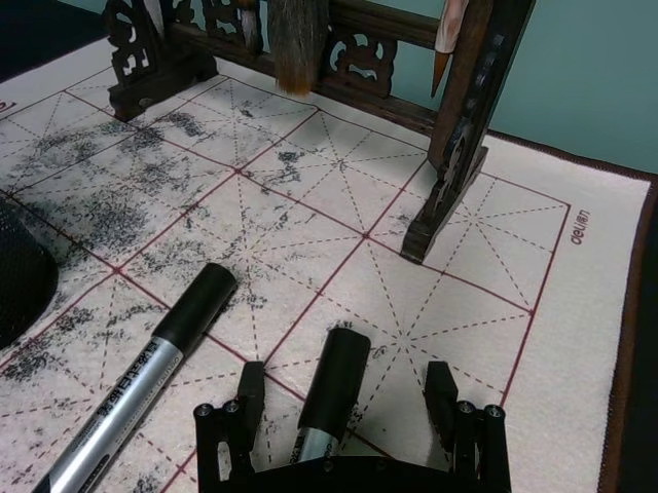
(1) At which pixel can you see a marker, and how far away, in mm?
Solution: 338,362, 170 mm
